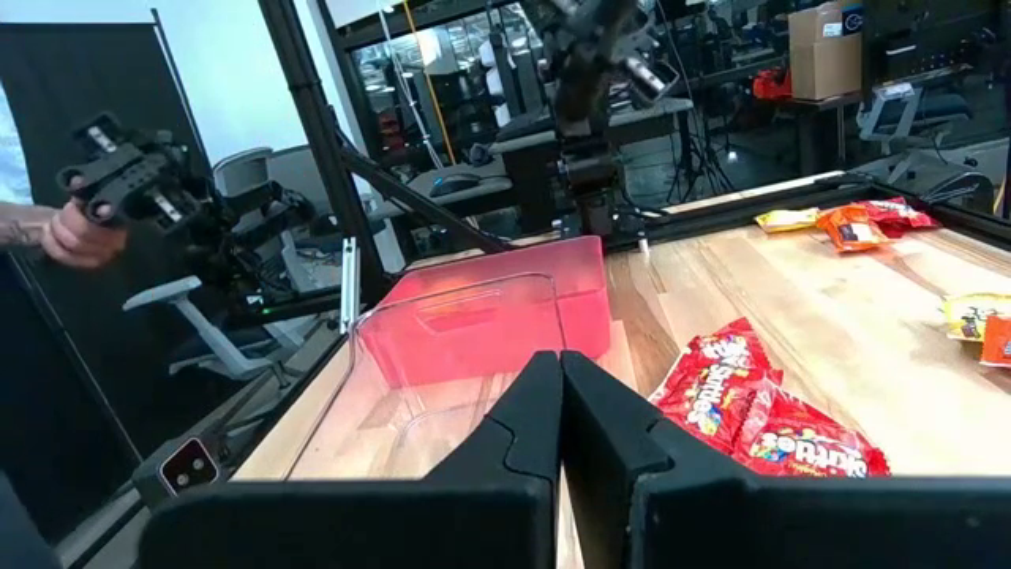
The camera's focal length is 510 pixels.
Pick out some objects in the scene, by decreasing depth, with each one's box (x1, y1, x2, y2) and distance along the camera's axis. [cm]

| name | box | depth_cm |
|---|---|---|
| cardboard box | [788, 2, 863, 100] | 207.8 |
| gray office chair | [123, 149, 319, 386] | 172.9 |
| yellow candy bag | [755, 209, 820, 234] | 67.2 |
| clear plastic container | [379, 237, 611, 381] | 61.6 |
| red candy bag | [859, 198, 940, 237] | 56.9 |
| orange candy bag | [817, 204, 889, 253] | 56.7 |
| clear plastic container | [289, 275, 566, 479] | 47.8 |
| pink plastic bin | [362, 237, 610, 384] | 44.7 |
| yellow candy bag | [943, 294, 1011, 343] | 37.2 |
| red candy bag | [651, 319, 782, 455] | 34.2 |
| red candy bag | [735, 386, 891, 477] | 29.7 |

